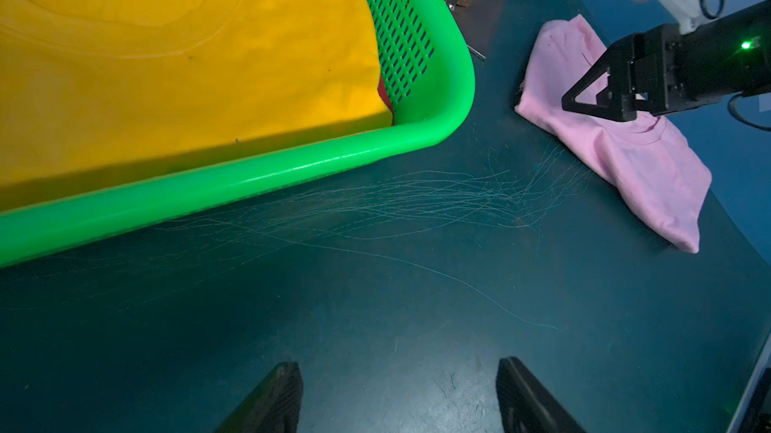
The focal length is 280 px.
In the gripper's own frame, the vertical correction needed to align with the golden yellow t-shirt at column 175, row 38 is 8.7 centimetres up.
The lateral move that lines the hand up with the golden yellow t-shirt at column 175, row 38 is 15.6 centimetres left.
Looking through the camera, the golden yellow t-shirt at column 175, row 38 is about 19.5 centimetres away.
